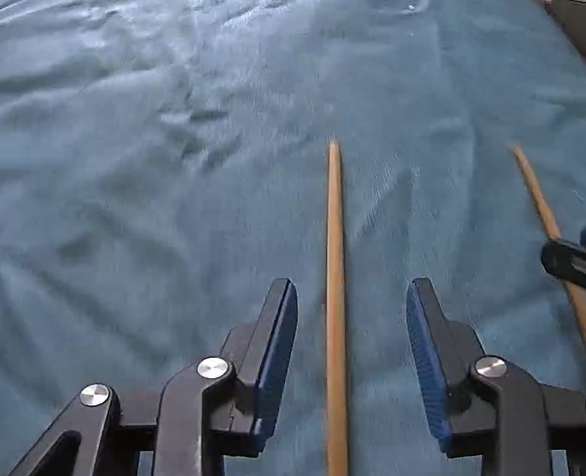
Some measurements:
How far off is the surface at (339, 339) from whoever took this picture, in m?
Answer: 0.166 m
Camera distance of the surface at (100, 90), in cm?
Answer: 21.2 cm
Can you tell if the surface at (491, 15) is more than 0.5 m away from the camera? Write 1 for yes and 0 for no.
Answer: 0
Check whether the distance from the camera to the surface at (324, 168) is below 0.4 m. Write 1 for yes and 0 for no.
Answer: 1
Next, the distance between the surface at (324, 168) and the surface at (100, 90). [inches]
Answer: 5.7 in
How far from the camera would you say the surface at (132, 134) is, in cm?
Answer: 20.1 cm
